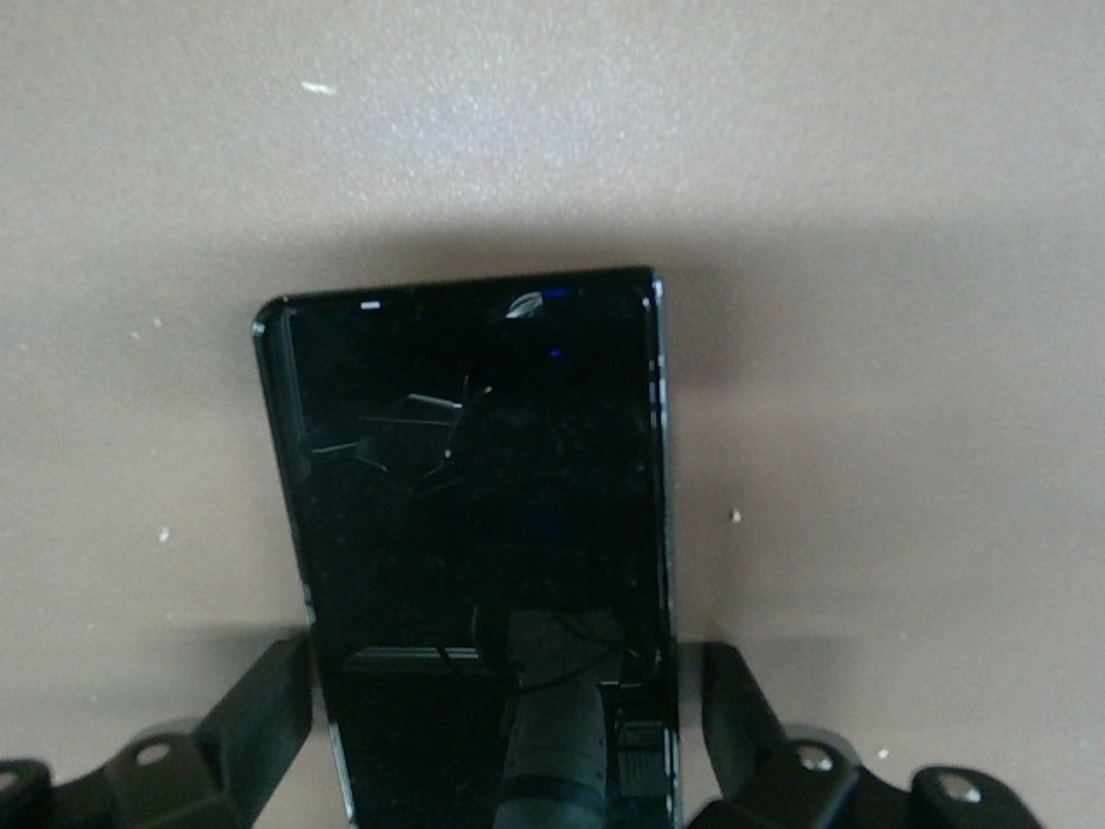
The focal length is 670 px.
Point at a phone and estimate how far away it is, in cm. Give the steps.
Pixel: (470, 439)
Edge pixels: (299, 561), (668, 547)
Apparent size = sqrt((668 - 299)^2 + (561 - 547)^2) = 369 px
Actual size: about 6.7 cm
Depth = focal length * actual size / apparent size = 670 * 6.7 / 369 = 12.2 cm
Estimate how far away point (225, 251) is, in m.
0.12
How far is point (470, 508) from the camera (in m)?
0.12
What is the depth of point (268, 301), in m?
0.12
